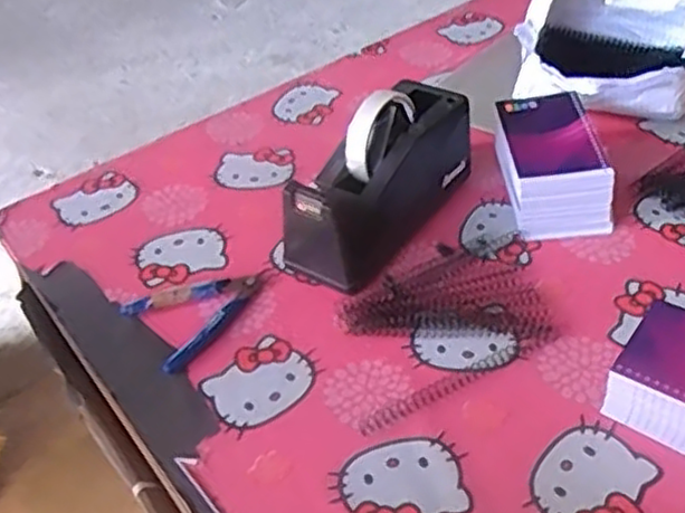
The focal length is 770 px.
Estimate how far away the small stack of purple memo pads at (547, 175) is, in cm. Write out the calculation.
Edge pixels: (556, 93), (556, 239)
True size across the line of sight ≈ 13.7 cm
Apparent size = 239 − 93 = 146 px
Depth = focal length × true size / apparent size = 770 × 13.7 / 146 = 72.3 cm
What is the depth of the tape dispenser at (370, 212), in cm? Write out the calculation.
Edge pixels: (463, 94), (295, 272)
True size across the line of sight ≈ 21.8 cm
Apparent size = √((463 − 295)² + (272 − 94)²) = 245 px
Depth = focal length × true size / apparent size = 770 × 21.8 / 245 = 68.5 cm
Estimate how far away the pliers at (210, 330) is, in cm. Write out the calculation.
Edge pixels: (119, 309), (267, 274)
True size across the line of sight ≈ 12.6 cm
Apparent size = √((267 − 119)² + (309 − 274)²) = 152 px
Depth = focal length × true size / apparent size = 770 × 12.6 / 152 = 63.8 cm
